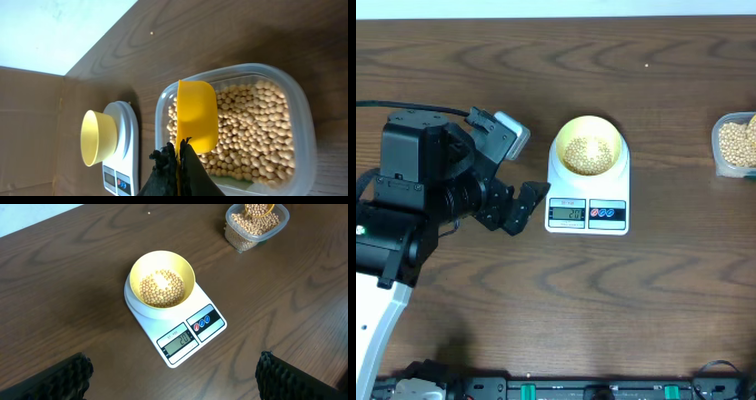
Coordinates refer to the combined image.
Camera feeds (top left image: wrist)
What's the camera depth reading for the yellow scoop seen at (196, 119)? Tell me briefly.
About 129 millimetres.

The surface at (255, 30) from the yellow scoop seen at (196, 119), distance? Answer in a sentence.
It comes to 160 millimetres.

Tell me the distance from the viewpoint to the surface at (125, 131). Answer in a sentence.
It's about 364 millimetres away.

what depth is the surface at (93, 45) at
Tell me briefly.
Roughly 689 millimetres.

